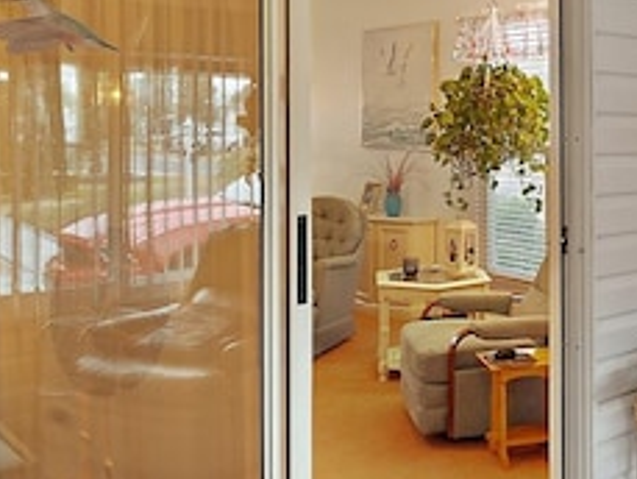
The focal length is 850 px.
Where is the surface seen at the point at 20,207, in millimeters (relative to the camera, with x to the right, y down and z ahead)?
(-527, -70, 1741)

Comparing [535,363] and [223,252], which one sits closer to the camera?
[223,252]

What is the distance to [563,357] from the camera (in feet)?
8.31

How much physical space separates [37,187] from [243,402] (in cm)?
63

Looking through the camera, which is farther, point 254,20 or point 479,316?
point 479,316

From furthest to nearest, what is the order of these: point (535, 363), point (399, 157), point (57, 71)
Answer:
1. point (399, 157)
2. point (535, 363)
3. point (57, 71)

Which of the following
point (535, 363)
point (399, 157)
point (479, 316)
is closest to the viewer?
point (535, 363)

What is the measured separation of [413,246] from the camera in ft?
19.4

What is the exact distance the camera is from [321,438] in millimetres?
4161

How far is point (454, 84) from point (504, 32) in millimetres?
666

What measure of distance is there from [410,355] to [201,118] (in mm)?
2415

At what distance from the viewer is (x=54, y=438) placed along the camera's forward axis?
183 centimetres

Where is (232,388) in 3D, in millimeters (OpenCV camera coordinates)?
(-168, 316, 1991)

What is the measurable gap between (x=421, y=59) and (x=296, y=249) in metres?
4.09

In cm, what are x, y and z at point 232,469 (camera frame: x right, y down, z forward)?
(-17, 49, 201)

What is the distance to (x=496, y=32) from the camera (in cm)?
493

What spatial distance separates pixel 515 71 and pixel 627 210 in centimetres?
225

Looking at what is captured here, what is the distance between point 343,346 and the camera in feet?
18.8

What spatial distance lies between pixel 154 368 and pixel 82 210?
14.3 inches

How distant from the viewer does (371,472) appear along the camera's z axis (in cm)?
370

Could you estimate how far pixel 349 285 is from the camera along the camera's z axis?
5.58 meters

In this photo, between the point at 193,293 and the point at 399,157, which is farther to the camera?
the point at 399,157

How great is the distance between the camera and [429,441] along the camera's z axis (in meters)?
3.97
